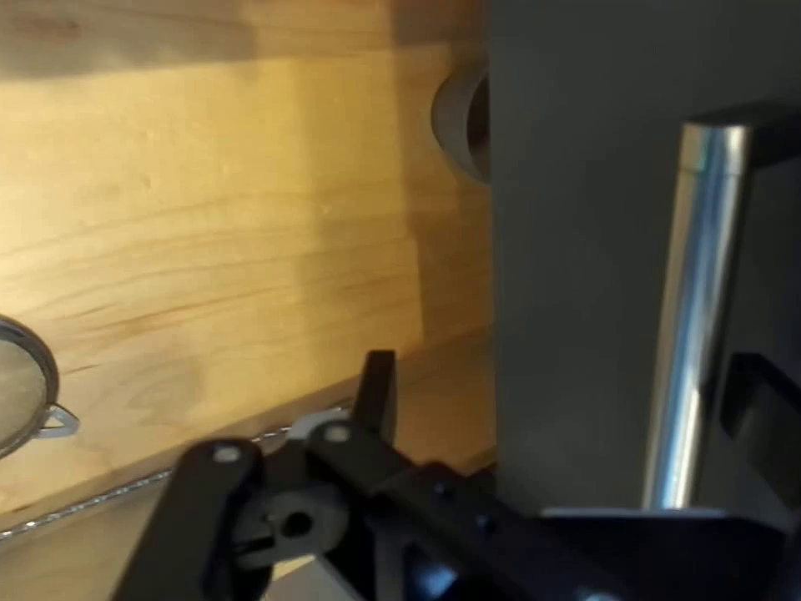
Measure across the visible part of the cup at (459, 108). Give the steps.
True span ≈ 5.7 cm
Opposite edges: (459, 68), (461, 171)
Span in pixels = √((461 - 459)² + (171 - 68)²) = 103 px
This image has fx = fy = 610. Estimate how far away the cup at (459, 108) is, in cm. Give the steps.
Depth = focal length × true span / span in pixels = 610 × 5.7 / 103 = 33.8 cm
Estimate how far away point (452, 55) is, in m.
0.35
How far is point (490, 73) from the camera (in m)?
0.23
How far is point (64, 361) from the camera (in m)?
0.29
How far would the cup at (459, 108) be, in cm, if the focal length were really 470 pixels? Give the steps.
Depth = focal length × true span / span in pixels = 470 × 5.7 / 103 = 26.0 cm
